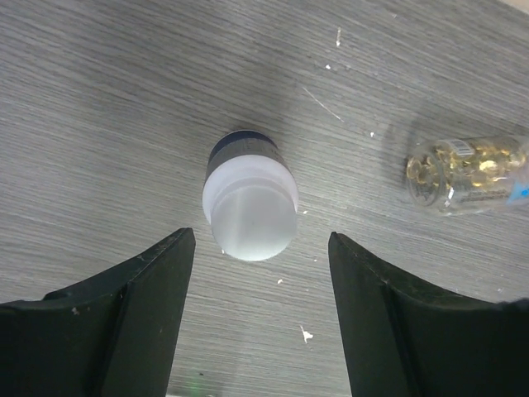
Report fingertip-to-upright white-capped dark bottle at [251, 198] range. Approx. 2.0 cm.
